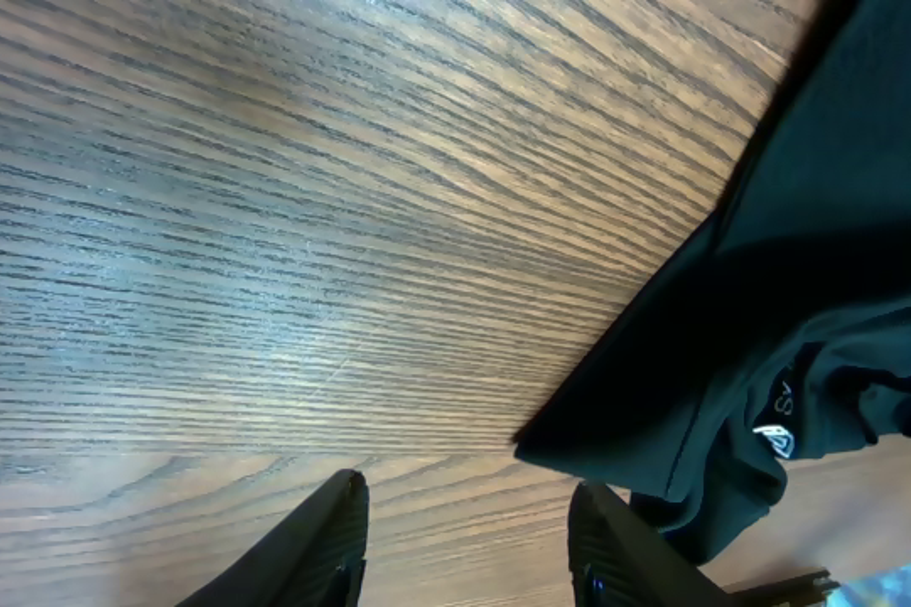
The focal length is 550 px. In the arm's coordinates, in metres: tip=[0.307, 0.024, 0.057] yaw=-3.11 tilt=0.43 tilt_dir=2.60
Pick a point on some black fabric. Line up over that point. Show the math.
Black fabric: at (881, 287)
Going straight down, the gripper lands at: (377, 277)
Error right in the picture ~ 0.175 m
Error up in the picture ~ -0.031 m
Picture right, in the arm's axes = (cos(yaw), sin(yaw)) = (cos(-3.11), sin(-3.11)) = (-1.000, -0.032)
Picture up, in the arm's axes = (-sin(yaw), cos(yaw)) = (0.032, -1.000)
Move = error right * picture right + error up * picture up = 0.175 * (-1.000, -0.032) + (-0.031) * (0.032, -1.000) = (-0.176, 0.025) m
Goal = tip + move = (0.307, 0.024) + (-0.176, 0.025) = (0.131, 0.049) m
Distance to move = sqrt((-0.176)**2 + 0.025**2) = 0.178 m
Lined up to begin with (within 0.02 m)? 0.178 >= 0.02, so no
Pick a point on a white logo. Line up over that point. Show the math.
White logo: at (768, 430)
Going straight down, the gripper lands at: (377, 277)
Error right in the picture ~ 0.154 m
Error up in the picture ~ -0.102 m
Picture right, in the arm's axes = (cos(yaw), sin(yaw)) = (cos(-3.11), sin(-3.11)) = (-1.000, -0.032)
Picture up, in the arm's axes = (-sin(yaw), cos(yaw)) = (0.032, -1.000)
Move = error right * picture right + error up * picture up = 0.154 * (-1.000, -0.032) + (-0.102) * (0.032, -1.000) = (-0.157, 0.097) m
Goal = tip + move = (0.307, 0.024) + (-0.157, 0.097) = (0.150, 0.121) m
Distance to move = sqrt((-0.157)**2 + 0.097**2) = 0.185 m
Lined up to begin with (within 0.02 m)? 0.185 >= 0.02, so no
